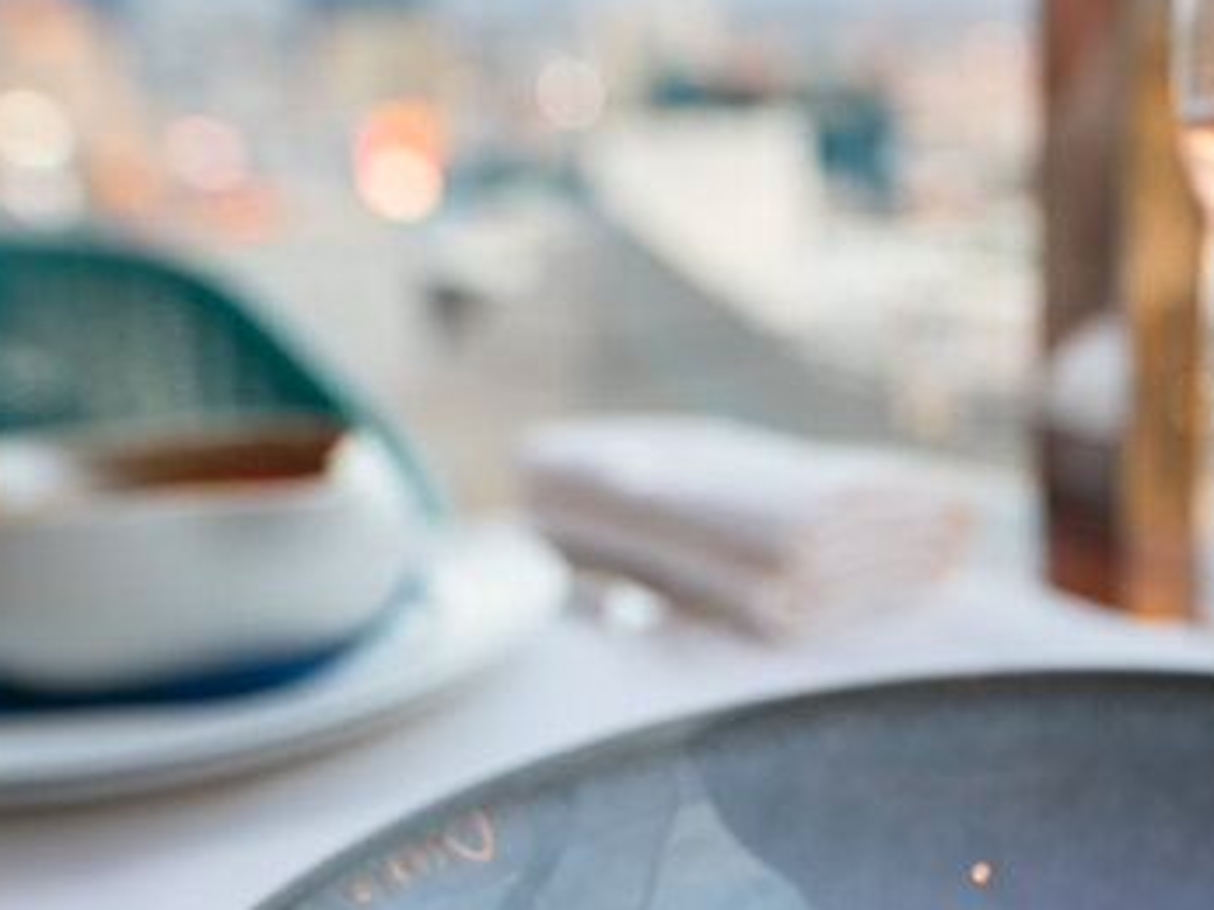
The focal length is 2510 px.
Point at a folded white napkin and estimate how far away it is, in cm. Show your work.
Location: (743, 516)
Edge pixels: (523, 481), (956, 551)
Size in pixels = √((956 − 523)² + (551 − 481)²) = 439 px
Real size ≈ 11.1 cm
Depth = focal length × real size / size in pixels = 2510 × 11.1 / 439 = 63.5 cm
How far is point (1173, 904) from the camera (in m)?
0.414
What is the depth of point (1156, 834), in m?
0.420
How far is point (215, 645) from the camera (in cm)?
52.5
